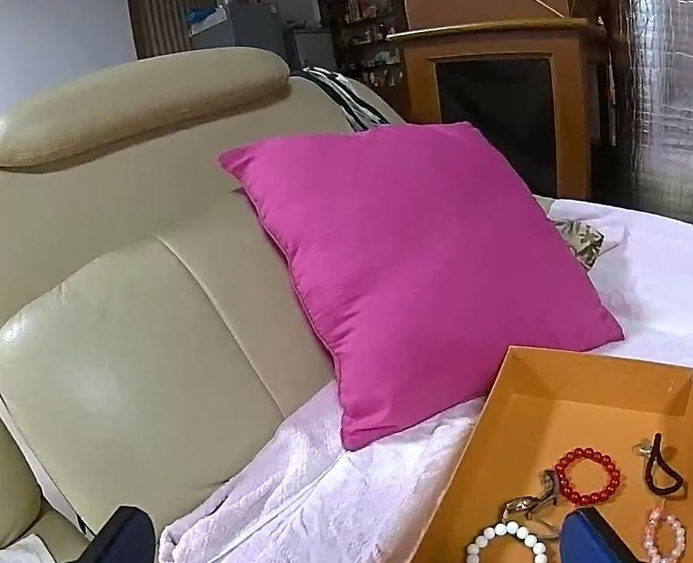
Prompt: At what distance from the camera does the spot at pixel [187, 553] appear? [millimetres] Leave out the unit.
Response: 368

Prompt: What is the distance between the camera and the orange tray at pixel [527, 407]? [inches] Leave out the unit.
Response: 17.8

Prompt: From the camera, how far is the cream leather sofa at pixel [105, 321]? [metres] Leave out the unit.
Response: 0.442

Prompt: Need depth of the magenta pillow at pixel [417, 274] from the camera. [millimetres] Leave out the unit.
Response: 464

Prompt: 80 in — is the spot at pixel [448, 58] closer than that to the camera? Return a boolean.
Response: true

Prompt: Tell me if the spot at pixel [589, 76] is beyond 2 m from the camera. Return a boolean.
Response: false

